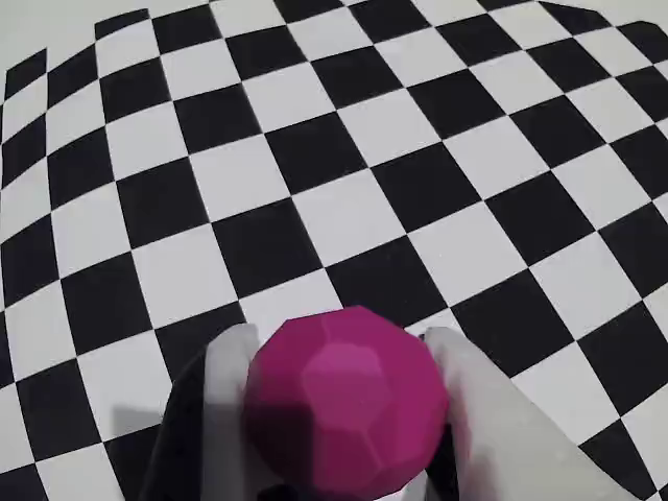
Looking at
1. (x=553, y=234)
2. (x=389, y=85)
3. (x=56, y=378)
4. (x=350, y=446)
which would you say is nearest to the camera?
(x=350, y=446)

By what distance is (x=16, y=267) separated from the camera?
0.389ft

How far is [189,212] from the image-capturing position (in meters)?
0.128

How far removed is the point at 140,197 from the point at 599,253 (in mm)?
110

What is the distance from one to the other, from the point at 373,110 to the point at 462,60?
32 mm

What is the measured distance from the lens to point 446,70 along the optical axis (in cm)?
15.3

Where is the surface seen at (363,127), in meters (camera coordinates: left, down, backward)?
(0.003, -0.030, -0.143)

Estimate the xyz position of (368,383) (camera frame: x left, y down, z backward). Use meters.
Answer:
(0.001, 0.020, -0.084)

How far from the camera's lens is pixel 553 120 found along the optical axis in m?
0.143

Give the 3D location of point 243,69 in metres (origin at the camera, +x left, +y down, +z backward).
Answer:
(0.037, -0.050, -0.152)

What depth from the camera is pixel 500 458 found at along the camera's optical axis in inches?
2.89

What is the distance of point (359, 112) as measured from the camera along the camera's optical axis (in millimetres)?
146

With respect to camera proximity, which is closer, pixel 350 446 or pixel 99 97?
pixel 350 446

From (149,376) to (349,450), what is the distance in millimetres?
52

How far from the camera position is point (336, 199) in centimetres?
13.3

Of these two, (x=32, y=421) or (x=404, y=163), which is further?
(x=404, y=163)

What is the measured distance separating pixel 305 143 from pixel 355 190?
0.019 m

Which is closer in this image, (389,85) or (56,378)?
(56,378)

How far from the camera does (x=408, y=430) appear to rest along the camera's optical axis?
8.4 centimetres

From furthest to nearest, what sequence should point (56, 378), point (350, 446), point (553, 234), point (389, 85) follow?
point (389, 85)
point (553, 234)
point (56, 378)
point (350, 446)

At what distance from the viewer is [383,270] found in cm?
12.5

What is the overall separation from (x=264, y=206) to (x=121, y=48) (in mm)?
77
